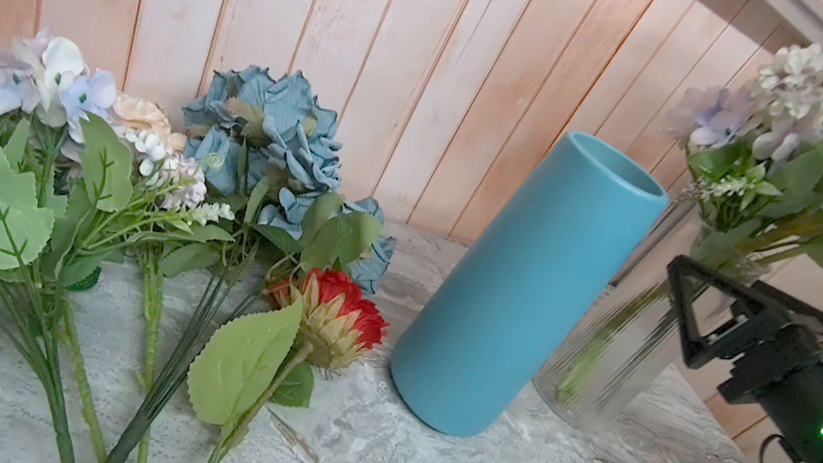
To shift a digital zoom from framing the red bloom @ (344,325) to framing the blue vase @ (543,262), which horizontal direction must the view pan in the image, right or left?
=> right
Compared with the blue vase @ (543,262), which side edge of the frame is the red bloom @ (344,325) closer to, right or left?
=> left
